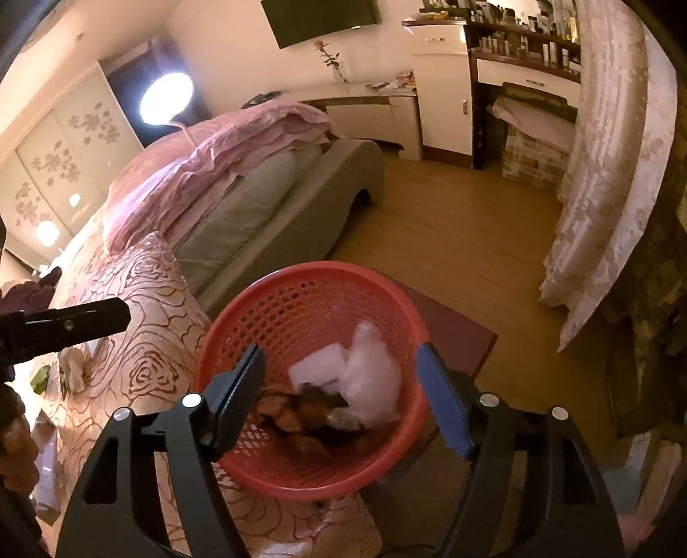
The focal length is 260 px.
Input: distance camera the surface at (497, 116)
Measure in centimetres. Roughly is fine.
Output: 90 cm
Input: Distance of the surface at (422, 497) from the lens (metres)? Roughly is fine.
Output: 0.45 m
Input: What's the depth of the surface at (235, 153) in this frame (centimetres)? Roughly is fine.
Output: 70 cm
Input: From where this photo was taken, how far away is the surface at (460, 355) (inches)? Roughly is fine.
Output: 13 in
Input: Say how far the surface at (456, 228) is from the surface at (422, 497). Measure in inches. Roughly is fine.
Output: 36 in
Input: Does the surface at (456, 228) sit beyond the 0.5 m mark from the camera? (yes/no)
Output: yes
